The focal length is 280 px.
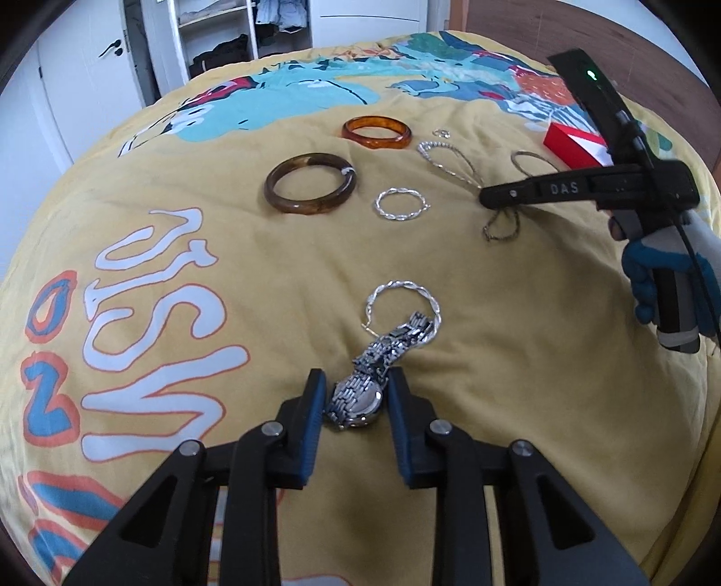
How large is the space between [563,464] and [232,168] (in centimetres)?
32.9

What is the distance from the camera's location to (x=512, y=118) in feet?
1.035

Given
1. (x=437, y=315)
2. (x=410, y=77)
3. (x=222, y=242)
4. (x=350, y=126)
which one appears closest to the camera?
(x=437, y=315)

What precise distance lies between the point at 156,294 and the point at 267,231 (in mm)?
86

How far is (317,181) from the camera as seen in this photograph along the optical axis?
8.25 inches

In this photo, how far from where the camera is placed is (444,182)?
211 mm

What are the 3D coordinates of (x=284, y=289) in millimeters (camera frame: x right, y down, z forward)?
(-40, -8, 148)

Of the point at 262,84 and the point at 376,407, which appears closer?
the point at 376,407

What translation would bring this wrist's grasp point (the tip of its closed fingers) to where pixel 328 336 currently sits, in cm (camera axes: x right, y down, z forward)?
(-1.4, -1.9, 0.3)

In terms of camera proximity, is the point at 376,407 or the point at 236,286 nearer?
the point at 376,407

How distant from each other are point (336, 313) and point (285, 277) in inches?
1.48

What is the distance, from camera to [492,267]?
0.160m

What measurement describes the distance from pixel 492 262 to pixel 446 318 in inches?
2.24

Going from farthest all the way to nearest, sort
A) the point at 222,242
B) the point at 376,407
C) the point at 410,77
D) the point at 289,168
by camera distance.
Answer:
the point at 410,77 → the point at 289,168 → the point at 222,242 → the point at 376,407

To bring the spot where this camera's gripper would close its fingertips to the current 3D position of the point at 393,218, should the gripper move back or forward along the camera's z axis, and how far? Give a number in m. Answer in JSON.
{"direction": "forward", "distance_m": 0.055}

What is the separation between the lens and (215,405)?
4.22 inches

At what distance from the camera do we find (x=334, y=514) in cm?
8.4

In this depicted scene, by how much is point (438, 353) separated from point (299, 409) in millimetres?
73

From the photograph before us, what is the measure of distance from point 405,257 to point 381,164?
0.111 meters

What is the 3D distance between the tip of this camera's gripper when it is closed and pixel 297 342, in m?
0.033

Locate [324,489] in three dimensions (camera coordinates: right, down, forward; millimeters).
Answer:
(-13, 72, 90)

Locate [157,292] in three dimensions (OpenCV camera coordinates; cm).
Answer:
(-12.7, -0.7, 14.3)

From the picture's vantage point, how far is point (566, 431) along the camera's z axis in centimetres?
9.7

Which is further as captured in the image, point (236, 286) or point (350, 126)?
point (350, 126)

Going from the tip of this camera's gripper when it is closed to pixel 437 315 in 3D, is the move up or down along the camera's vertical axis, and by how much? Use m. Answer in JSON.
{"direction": "up", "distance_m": 0.028}

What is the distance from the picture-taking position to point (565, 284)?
15.1cm

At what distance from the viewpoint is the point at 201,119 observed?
1.075 feet
